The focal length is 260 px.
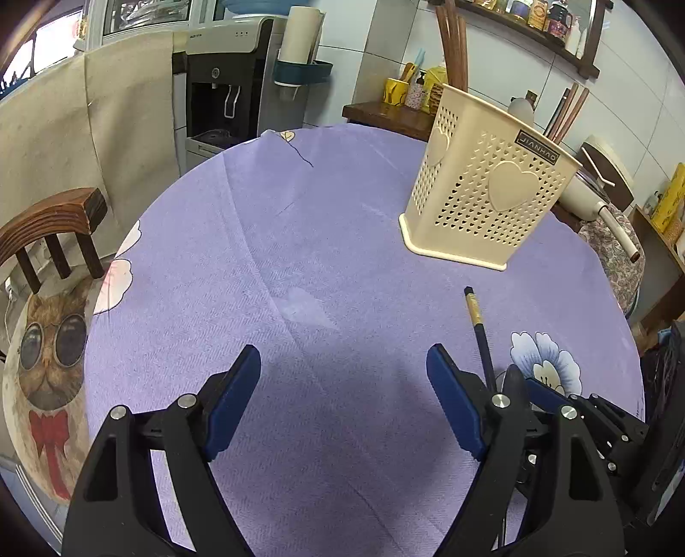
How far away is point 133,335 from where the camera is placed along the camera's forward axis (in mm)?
137

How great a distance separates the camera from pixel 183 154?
0.750 meters

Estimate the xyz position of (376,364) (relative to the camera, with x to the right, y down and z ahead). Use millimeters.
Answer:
(23, 58, 166)

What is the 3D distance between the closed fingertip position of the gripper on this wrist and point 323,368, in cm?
3.7

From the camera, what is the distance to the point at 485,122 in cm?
14.5

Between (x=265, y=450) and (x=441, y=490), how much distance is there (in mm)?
108

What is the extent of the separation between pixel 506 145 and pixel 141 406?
31.1 centimetres

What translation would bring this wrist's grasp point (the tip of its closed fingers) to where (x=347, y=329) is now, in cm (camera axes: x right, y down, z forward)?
(0.4, 0.1, 4.9)

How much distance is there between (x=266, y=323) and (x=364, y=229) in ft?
0.445

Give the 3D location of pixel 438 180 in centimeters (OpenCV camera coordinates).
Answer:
(7.9, -8.0, 19.7)

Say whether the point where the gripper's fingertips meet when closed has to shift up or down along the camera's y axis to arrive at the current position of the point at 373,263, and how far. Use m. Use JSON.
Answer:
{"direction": "up", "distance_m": 0.046}

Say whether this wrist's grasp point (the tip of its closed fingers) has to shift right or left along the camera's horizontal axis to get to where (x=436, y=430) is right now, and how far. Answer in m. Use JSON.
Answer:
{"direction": "right", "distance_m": 0.060}

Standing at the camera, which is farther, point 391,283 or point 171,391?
point 391,283

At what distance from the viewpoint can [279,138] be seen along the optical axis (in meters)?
0.363

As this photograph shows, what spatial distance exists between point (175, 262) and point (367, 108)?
0.748 metres

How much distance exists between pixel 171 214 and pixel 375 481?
0.281 metres

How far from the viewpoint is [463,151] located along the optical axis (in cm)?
16.7

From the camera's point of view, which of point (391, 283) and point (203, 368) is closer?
point (203, 368)

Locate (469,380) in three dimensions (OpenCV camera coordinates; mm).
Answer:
(46, 37, 82)

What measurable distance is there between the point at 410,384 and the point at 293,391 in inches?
2.99

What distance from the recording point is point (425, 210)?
221 mm

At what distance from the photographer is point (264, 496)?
9.8 cm

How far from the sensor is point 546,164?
16.0 cm

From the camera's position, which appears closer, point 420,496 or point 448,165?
point 420,496

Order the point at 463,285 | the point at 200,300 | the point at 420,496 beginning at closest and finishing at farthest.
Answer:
the point at 420,496 < the point at 200,300 < the point at 463,285

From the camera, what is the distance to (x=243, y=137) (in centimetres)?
63.9

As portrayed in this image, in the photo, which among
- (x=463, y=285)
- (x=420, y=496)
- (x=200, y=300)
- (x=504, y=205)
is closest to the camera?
(x=420, y=496)
